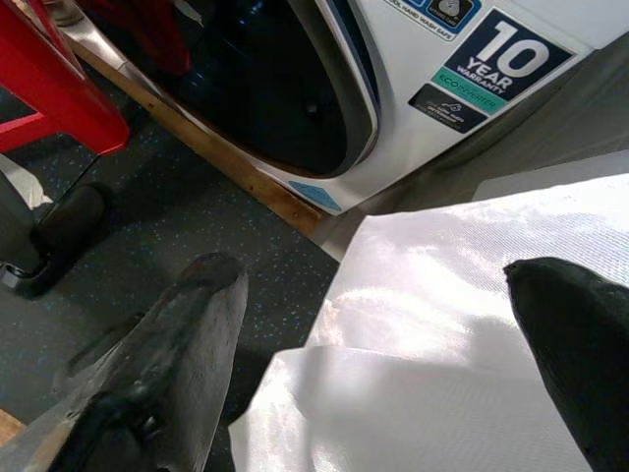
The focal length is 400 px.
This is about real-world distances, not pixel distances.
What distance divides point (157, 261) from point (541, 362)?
0.641m

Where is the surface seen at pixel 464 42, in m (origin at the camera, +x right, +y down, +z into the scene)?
(0.084, -0.107, 0.220)

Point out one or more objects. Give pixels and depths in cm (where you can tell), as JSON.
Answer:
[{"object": "dark speckled floor", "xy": [196, 211], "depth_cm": 67.1}, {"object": "white plastic sheet", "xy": [462, 295]}, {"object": "red stool leg", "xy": [50, 70], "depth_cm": 46.1}]

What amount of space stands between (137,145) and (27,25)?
269 millimetres

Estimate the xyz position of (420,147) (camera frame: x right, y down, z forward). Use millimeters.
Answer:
(93, -75, 346)

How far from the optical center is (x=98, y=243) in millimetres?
641

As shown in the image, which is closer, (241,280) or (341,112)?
(241,280)

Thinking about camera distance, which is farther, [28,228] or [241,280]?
[28,228]

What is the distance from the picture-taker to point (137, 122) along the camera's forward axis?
678 mm

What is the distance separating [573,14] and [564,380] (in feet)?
0.586

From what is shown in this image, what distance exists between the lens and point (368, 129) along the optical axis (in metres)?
0.304

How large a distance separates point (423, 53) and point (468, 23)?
0.118 feet

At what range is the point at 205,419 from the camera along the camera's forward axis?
0.072 m

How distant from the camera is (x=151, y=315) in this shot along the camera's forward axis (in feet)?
0.225

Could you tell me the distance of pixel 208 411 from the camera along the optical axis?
73 mm

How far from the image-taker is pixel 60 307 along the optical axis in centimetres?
62.2

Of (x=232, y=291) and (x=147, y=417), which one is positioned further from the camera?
(x=232, y=291)

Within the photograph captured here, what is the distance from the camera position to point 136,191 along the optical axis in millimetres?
660
